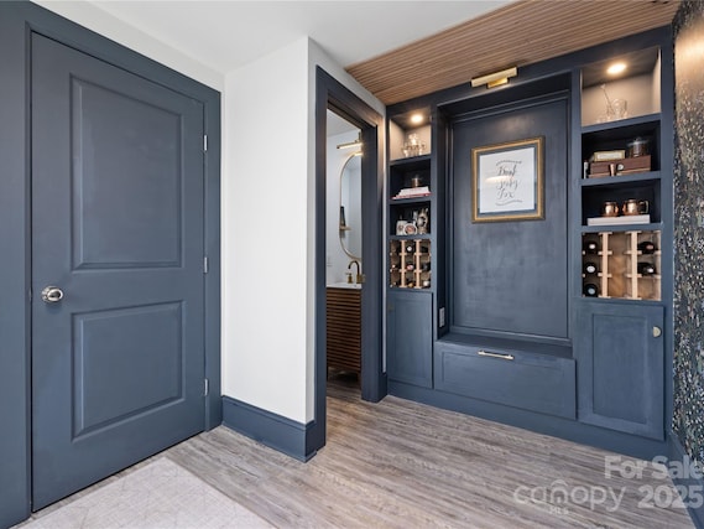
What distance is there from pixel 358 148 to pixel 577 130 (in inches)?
78.9

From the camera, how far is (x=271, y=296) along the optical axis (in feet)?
6.98

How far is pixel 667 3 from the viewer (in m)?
1.77

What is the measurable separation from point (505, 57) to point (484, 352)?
196 centimetres

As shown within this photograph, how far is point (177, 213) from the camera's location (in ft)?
6.80

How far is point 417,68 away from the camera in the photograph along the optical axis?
92.2 inches

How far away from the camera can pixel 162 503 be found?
61.8 inches

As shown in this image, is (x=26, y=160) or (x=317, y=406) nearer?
(x=26, y=160)

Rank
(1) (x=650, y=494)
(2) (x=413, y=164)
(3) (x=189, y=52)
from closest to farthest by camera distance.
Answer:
1. (1) (x=650, y=494)
2. (3) (x=189, y=52)
3. (2) (x=413, y=164)

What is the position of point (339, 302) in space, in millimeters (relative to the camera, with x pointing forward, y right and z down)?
(3133, -119, 350)

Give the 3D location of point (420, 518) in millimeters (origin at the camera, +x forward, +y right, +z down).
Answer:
(1522, 295, 1112)

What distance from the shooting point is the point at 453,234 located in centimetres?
292

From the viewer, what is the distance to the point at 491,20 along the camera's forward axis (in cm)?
187

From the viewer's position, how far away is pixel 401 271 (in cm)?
294

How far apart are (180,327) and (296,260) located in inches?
34.0

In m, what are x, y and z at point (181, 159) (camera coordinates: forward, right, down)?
(2.09, -1.06, -0.65)

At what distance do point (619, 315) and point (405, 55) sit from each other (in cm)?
203

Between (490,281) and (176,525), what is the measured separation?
2.48 m

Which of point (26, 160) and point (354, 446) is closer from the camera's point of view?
point (26, 160)

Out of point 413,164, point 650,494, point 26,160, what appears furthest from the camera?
point 413,164

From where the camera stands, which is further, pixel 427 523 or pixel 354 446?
pixel 354 446

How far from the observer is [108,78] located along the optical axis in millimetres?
1743

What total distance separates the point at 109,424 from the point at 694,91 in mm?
3304
